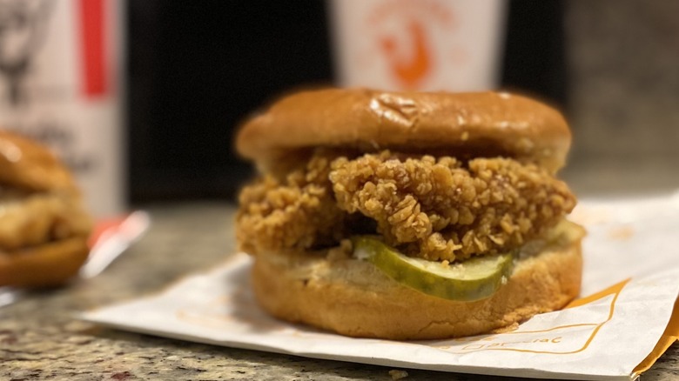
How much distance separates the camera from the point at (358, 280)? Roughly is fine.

13 in.

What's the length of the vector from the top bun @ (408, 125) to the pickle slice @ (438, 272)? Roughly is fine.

2 in.

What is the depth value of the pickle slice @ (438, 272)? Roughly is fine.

13 in.

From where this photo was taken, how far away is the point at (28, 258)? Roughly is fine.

16 in.

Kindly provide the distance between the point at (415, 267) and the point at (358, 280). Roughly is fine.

1 in.

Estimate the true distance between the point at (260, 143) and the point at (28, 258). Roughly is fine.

5 in.

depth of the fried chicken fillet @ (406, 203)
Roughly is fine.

13 in.

